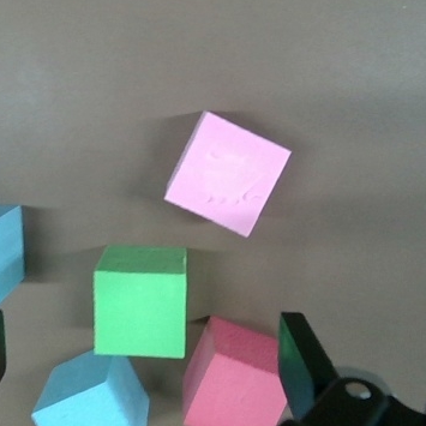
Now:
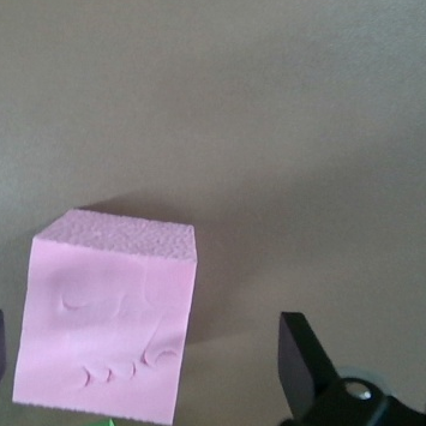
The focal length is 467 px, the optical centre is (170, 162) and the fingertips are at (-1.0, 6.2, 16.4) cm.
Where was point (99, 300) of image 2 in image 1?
[231, 157]
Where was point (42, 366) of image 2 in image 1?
[189, 184]
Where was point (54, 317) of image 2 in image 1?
[204, 159]
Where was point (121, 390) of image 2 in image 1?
[227, 210]
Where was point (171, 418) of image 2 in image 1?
[247, 234]
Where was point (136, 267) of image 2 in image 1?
[258, 145]
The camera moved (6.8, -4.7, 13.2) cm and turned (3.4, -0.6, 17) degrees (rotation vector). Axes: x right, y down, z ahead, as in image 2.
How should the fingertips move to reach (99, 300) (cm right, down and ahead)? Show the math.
In image 1: (231, 157)
Lens distortion: small
With the camera's turn undone = (231, 157) rotated by (-3.4, 0.6, -17) degrees = (236, 166)
Shift in x = 236 - 99 = 137 px
Pixels from centre = 236 - 170 = 66 px
Depth = (focal length * move right - pixels from centre * move ahead) / shift = (467 * 6.8 - 66 * 13.2) / 137 = (3175.6 - 871.2) / 137 = 2304.4 / 137 = 16.8 cm
Right of the camera = (x - centre x) * depth / focal length = (99 - 170) * 16.8 / 467 = -2.6 cm
Down from the camera = (y - centre y) * depth / focal length = (300 - 162) * 16.8 / 467 = 5.0 cm
From the fingertips = (right, down, depth) - fingertips = (-2.6, 5.0, 16.8) - (-1.0, 6.2, 16.4) = (-1.6, -1.2, 0.4) cm
Is that point where the fingertips would close? maybe
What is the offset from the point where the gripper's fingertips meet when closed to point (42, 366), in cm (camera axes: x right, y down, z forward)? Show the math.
In image 1: (189, 184)
Lens distortion: small
With the camera's turn undone = (189, 184) rotated by (-3.4, 0.6, -17) degrees = (204, 204)
Shift in x = 204 - 42 = 162 px
Pixels from centre = 204 - 170 = 34 px
Depth = (focal length * move right - pixels from centre * move ahead) / shift = (467 * 6.8 - 34 * 13.2) / 162 = (3175.6 - 448.8) / 162 = 2726.8 / 162 = 16.8 cm
Right of the camera = (x - centre x) * depth / focal length = (42 - 170) * 16.8 / 467 = -4.6 cm
Down from the camera = (y - centre y) * depth / focal length = (366 - 162) * 16.8 / 467 = 7.3 cm
From the fingertips = (right, down, depth) - fingertips = (-4.6, 7.3, 16.8) - (-1.0, 6.2, 16.4) = (-3.6, 1.1, 0.4) cm
Is that point where the fingertips would close? maybe
